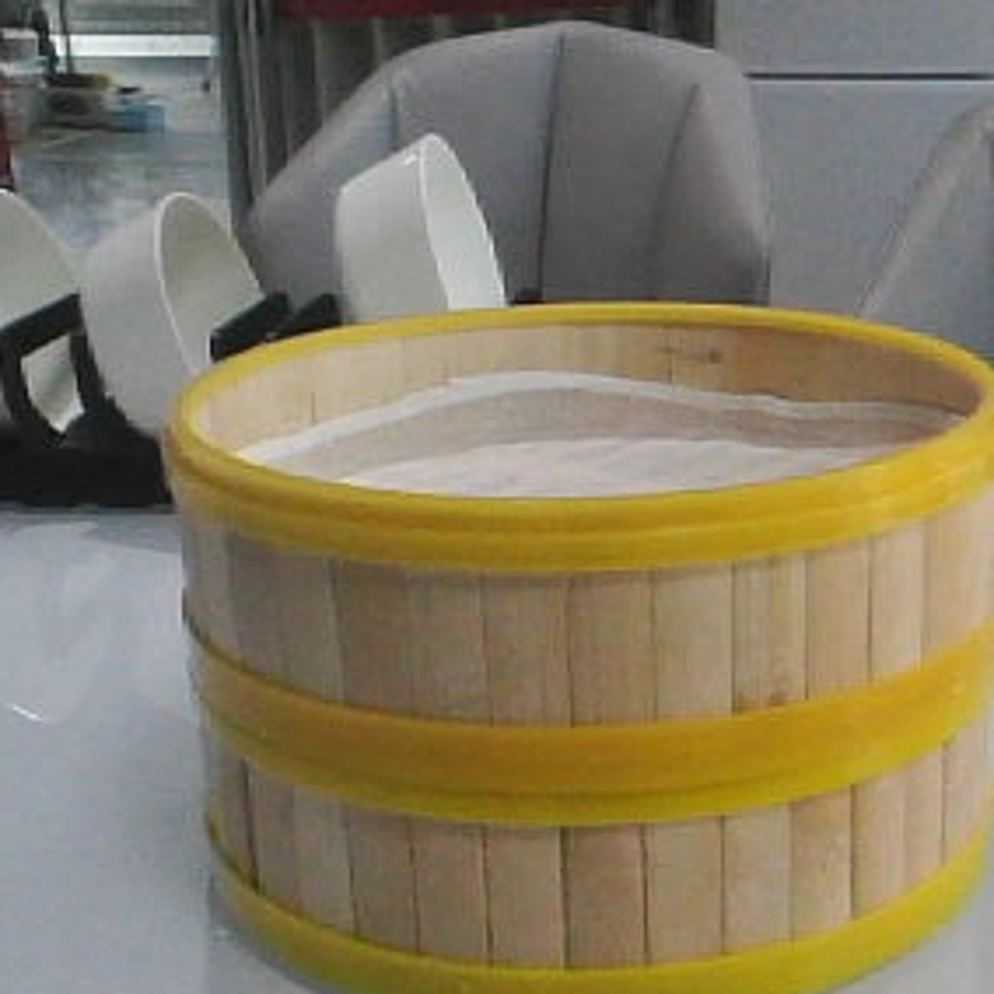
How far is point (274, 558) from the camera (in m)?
0.378
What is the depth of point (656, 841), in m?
0.385
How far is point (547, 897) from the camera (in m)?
0.389
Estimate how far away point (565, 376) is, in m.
0.556
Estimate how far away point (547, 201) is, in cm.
157.9
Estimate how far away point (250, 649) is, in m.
0.397
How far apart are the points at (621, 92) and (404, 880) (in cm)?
130.5
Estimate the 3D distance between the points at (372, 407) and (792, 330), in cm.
13.2
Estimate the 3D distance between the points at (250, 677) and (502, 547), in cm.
8.0
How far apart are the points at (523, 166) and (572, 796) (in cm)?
132.9
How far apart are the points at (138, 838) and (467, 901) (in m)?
0.154
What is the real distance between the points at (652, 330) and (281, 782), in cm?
22.0
